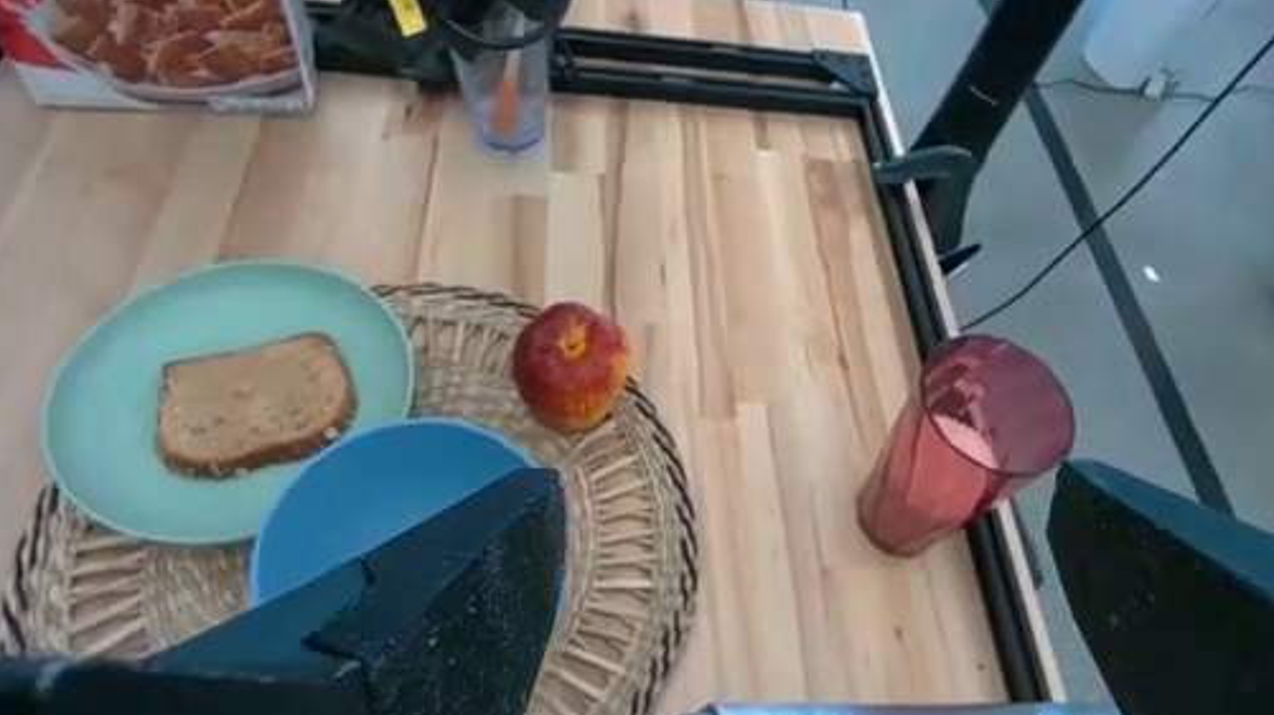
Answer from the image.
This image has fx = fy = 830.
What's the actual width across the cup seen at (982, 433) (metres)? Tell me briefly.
Measured across, the cup seen at (982, 433) comes to 0.076 meters.
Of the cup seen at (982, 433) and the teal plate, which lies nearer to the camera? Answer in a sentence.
The nearer to the camera, of the cup seen at (982, 433) and the teal plate, is the cup.
